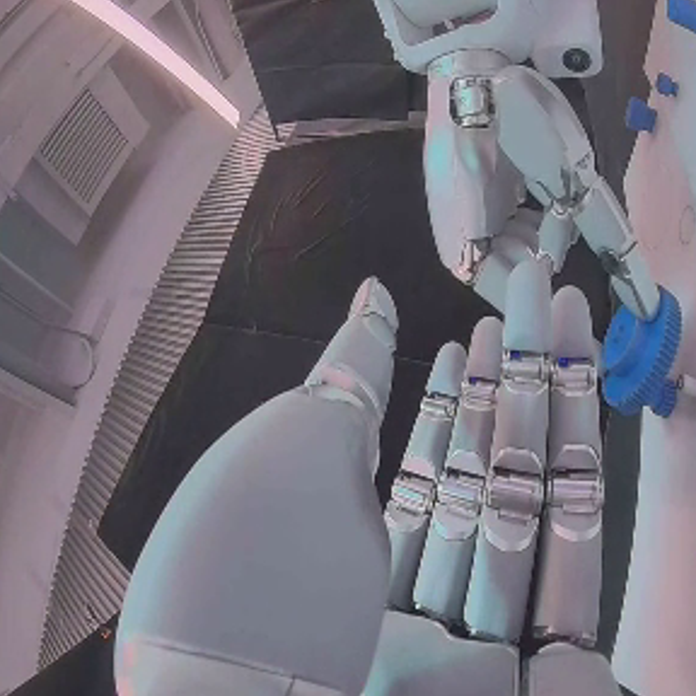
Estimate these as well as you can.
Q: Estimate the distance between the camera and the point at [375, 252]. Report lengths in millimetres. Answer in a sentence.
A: I'd say 943 mm.
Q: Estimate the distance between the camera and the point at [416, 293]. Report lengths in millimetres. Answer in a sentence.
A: I'd say 846 mm.
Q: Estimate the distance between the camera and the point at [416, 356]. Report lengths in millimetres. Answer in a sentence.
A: I'd say 777 mm.
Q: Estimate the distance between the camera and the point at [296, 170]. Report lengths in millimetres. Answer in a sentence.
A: I'd say 1247 mm.
